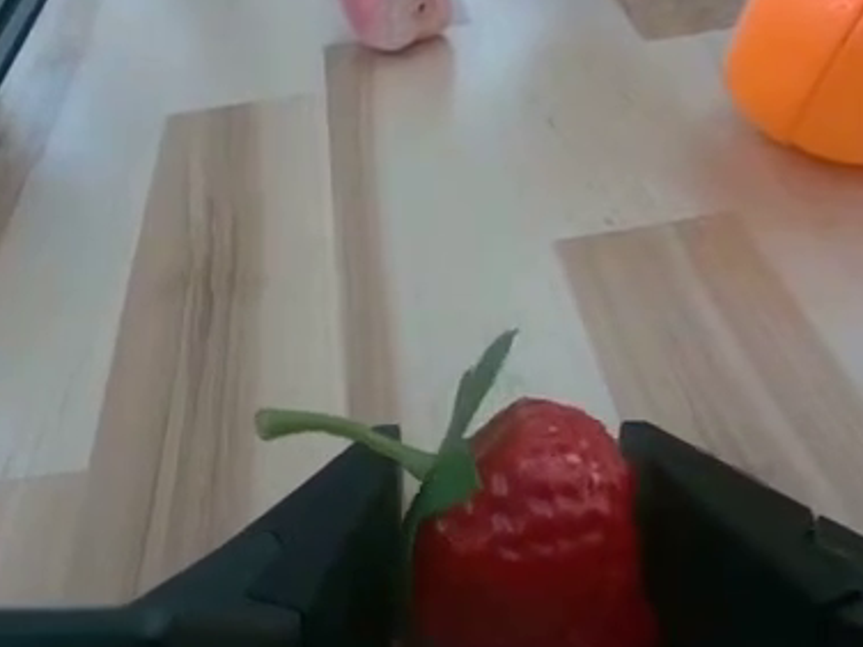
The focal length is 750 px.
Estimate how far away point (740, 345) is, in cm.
12.3
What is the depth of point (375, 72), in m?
0.199
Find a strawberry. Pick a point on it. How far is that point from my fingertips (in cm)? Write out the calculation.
Where the fingertips would meet: pixel (515, 452), depth ≈ 10.9 cm
Strawberry: pixel (531, 538), depth ≈ 8.3 cm
Forward = object depth - fingertip depth = 8.3 - 10.9 = -2.6 cm
Right of the fingertips ≈ -0.1 cm
Down from the fingertips ≈ 0.5 cm
Distance = sqrt(forward^2 + right^2 + down^2) = sqrt((-2.6)^2 + (-0.1)^2 + 0.5^2) = 2.6 cm
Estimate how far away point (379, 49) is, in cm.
20.3
